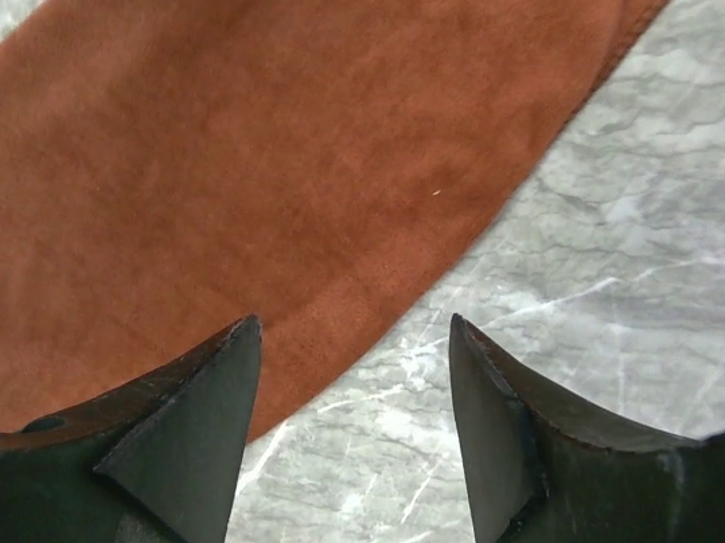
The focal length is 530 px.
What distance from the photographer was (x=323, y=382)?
0.261 m

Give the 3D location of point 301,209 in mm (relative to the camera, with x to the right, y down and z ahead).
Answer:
(-28, -29, 243)

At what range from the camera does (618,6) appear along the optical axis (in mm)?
195

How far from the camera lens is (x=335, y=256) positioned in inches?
9.61

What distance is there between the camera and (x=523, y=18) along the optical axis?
0.202 meters

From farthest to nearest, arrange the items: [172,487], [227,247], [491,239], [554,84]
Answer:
[227,247] > [491,239] > [554,84] > [172,487]

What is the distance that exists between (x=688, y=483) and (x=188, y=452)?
0.078 m

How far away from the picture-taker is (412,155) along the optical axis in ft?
0.736

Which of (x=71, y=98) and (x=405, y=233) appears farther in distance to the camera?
(x=71, y=98)

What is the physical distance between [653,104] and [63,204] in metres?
0.280

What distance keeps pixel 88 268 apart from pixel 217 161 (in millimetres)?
97

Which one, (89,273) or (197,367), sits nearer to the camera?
(197,367)

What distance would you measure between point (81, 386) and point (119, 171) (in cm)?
12.7

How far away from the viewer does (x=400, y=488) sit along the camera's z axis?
0.265 m

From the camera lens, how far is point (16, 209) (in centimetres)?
28.4

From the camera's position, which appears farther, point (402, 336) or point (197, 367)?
point (402, 336)

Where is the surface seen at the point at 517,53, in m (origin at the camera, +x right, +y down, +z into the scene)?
(0.061, -0.086, 0.205)

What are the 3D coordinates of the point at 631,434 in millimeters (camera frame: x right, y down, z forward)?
(36, 22, 70)

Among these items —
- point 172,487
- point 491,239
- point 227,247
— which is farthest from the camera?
point 227,247

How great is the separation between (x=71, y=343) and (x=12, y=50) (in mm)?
155

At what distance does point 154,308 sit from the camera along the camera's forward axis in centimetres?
27.4

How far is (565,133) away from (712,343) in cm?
10.6

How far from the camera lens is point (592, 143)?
0.684 ft
